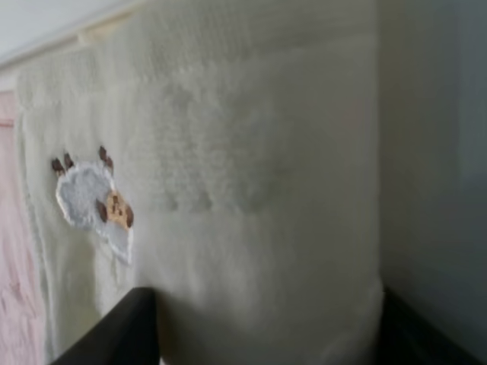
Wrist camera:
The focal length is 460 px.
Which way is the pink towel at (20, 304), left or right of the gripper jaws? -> left
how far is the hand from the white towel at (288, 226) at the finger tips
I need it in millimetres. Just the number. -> 39
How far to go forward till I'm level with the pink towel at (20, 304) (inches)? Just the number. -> 5.9
